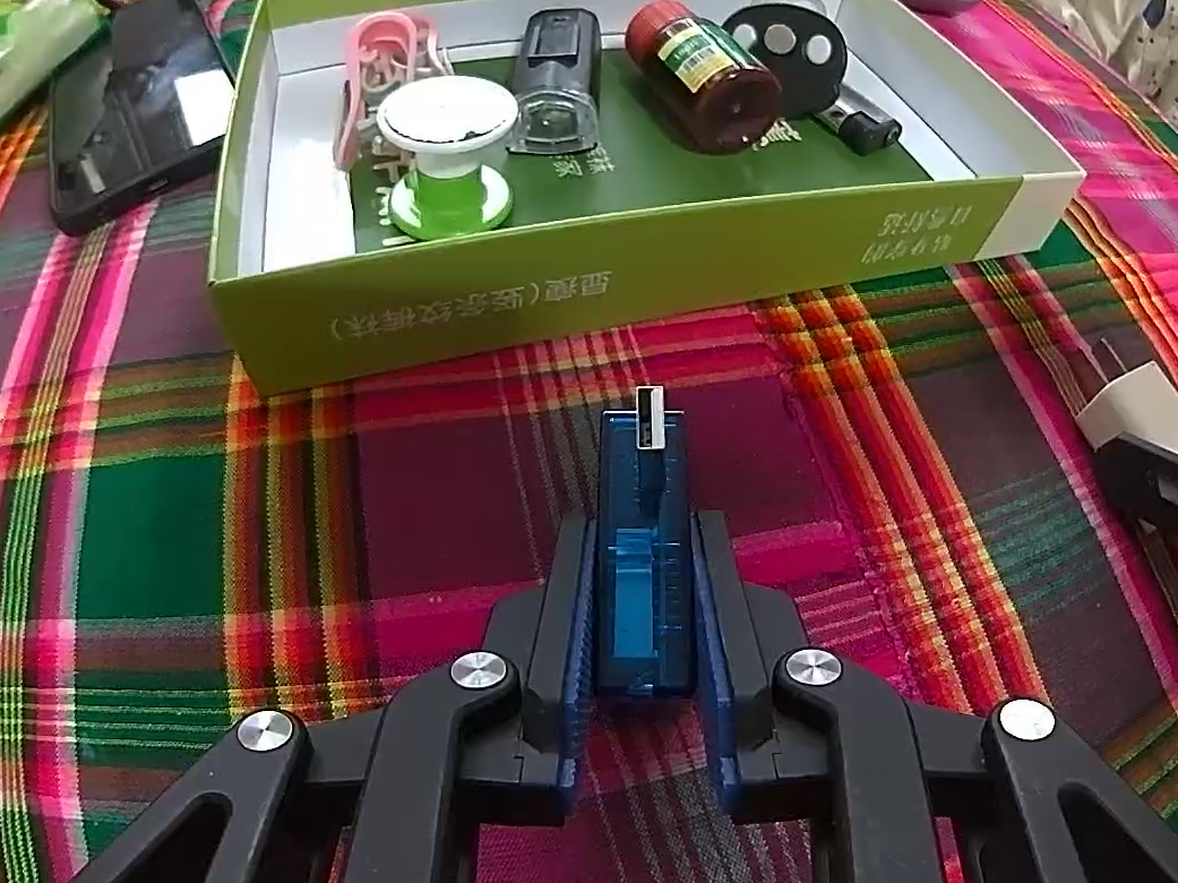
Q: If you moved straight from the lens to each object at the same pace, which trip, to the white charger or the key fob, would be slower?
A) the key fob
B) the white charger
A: A) the key fob
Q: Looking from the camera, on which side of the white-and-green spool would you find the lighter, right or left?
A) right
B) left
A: A) right
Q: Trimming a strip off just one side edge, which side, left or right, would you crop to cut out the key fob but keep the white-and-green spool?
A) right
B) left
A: A) right
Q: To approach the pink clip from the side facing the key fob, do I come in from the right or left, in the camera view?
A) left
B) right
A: B) right
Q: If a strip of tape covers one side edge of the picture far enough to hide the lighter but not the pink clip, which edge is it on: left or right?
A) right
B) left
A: A) right
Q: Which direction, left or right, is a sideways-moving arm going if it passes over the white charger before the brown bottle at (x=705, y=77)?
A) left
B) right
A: A) left
